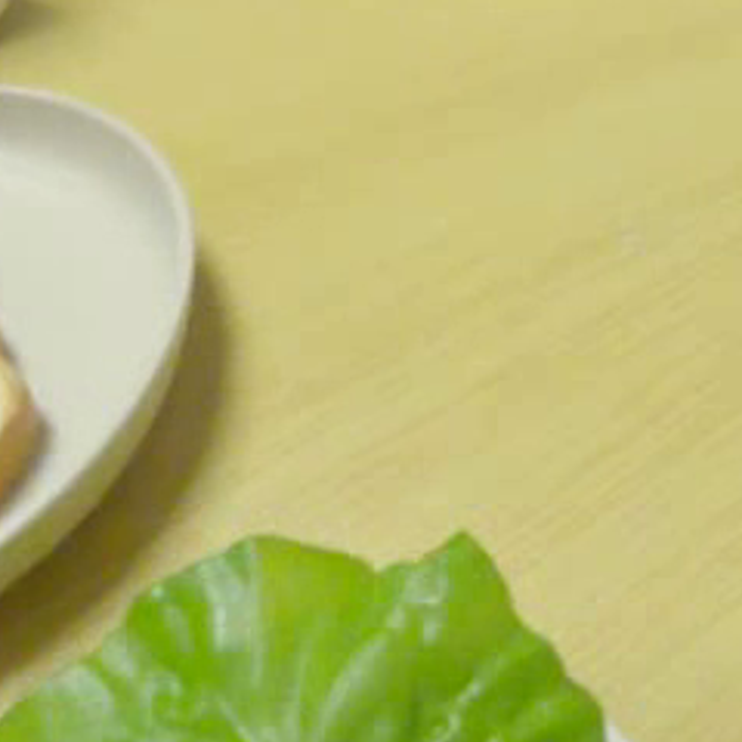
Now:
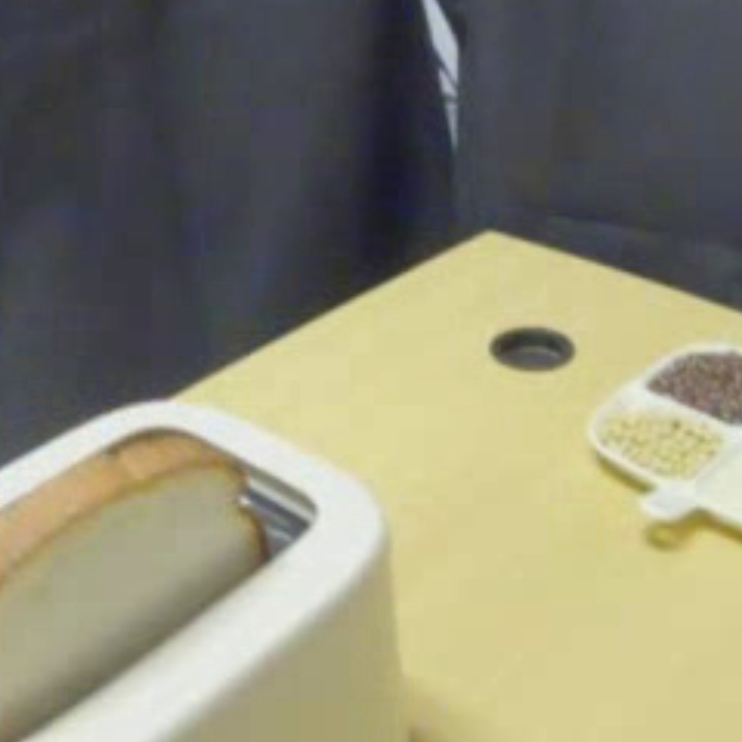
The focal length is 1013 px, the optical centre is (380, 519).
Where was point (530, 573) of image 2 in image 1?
out of view
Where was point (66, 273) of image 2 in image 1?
out of view
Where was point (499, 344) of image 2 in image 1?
out of view
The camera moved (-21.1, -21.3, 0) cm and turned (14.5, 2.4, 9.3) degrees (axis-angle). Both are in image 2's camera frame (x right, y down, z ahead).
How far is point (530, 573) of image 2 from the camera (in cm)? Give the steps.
In image 1: out of view, so can't triangulate
Depth ≈ 49.0 cm
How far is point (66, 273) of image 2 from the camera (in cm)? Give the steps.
In image 1: out of view, so can't triangulate
Depth ≈ 75.8 cm
